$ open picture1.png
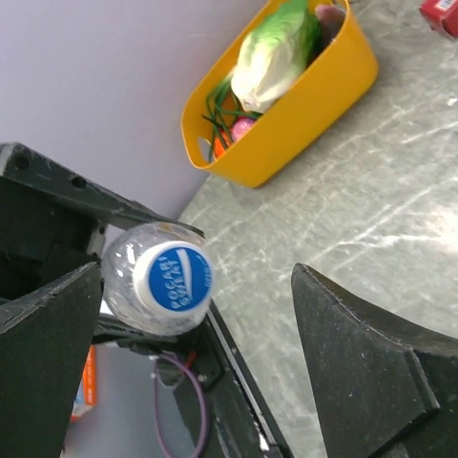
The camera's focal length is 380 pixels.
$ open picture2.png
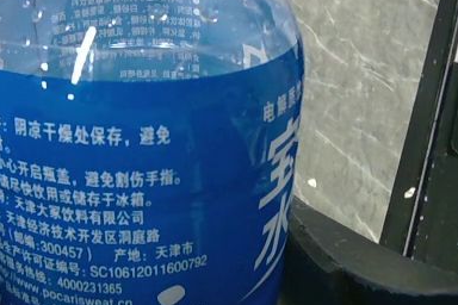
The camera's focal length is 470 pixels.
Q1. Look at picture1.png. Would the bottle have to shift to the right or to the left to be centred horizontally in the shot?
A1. right

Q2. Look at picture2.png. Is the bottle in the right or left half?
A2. left

